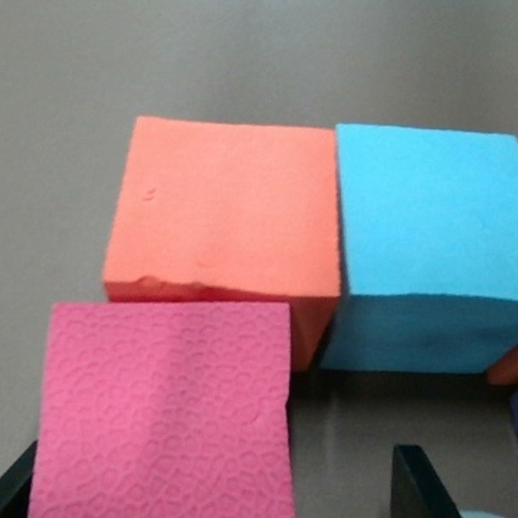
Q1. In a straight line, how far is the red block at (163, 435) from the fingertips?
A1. 2.0 in

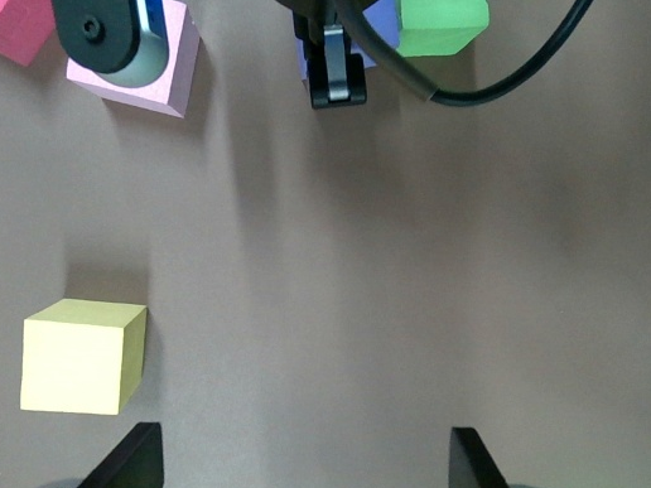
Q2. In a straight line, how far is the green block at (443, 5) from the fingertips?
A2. 11.3 in

